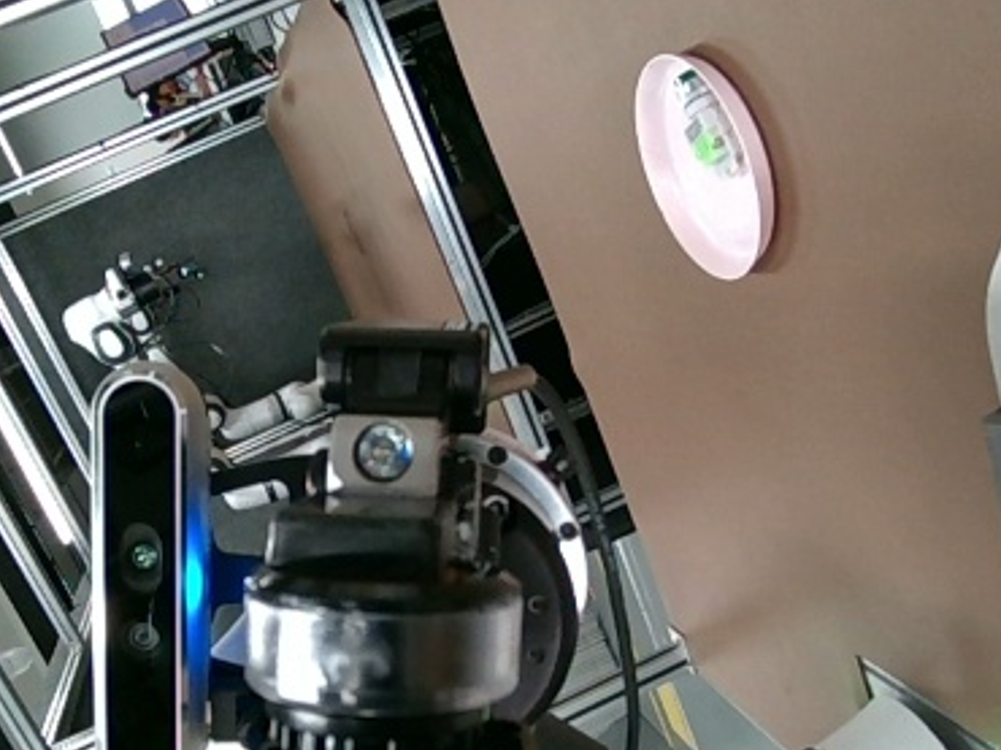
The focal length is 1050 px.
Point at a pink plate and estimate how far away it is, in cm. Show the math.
Position in the image: (702, 150)
Edges: (670, 55), (743, 273)
Span in the image = √((743 - 670)² + (273 - 55)²) = 230 px
Physical span ≈ 17.8 cm
Distance from the camera = focal length · physical span / span in the image = 1050 · 17.8 / 230 = 81.3 cm
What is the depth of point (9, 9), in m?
1.222
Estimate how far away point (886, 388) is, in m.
0.737
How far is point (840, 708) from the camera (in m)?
1.088
